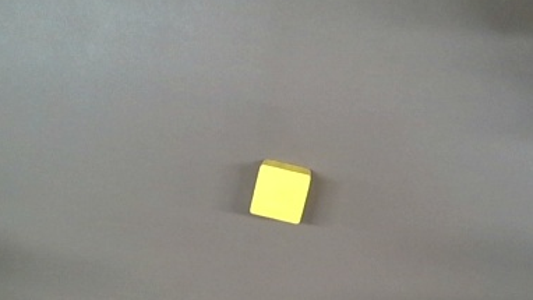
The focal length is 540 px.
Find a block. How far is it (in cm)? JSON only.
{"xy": [282, 191], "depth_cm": 51.7}
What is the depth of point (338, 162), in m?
0.56
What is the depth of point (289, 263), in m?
0.58
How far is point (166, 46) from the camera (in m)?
0.55
